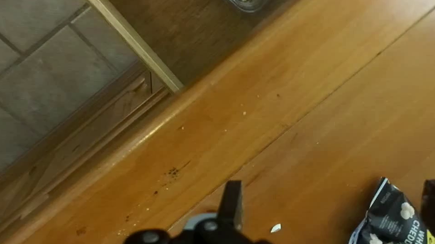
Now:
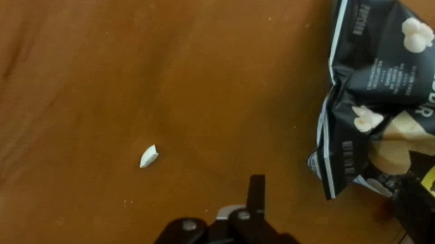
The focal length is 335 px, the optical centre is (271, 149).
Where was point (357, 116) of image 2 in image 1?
[371, 239]
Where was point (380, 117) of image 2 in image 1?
[381, 242]
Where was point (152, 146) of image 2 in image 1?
[279, 224]
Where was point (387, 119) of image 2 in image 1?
[383, 243]
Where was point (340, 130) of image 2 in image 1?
[362, 243]
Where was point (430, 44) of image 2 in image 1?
[411, 216]
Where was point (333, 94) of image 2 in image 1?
[364, 225]
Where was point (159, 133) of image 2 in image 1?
[284, 219]
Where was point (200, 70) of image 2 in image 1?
[312, 198]
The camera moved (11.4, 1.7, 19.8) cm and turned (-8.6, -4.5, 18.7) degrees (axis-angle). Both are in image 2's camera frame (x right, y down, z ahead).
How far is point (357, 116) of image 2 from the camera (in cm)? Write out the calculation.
In image 1: (371, 239)
Lens distortion: small
Without the rotation = (371, 239) rotated by (8.6, 4.5, -18.7) degrees = (413, 149)
Shift in x = 413 - 357 = 56 px
Pixels from centre = 413 - 271 = 142 px
Depth = (focal length × move right - pixels from centre × move ahead) / shift = (335 × 11.4 - 142 × 19.8) / 56 = (3819 - 2811.6) / 56 = 1007.4 / 56 = 18.0 cm
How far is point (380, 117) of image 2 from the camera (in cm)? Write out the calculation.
In image 1: (381, 242)
Lens distortion: small
Without the rotation = (381, 242) rotated by (8.6, 4.5, -18.7) degrees = (424, 148)
Shift in x = 424 - 380 = 44 px
Pixels from centre = 424 - 271 = 153 px
Depth = (focal length × move right - pixels from centre × move ahead) / shift = (335 × 11.4 - 153 × 19.8) / 44 = (3819 - 3029.4) / 44 = 789.6 / 44 = 17.9 cm
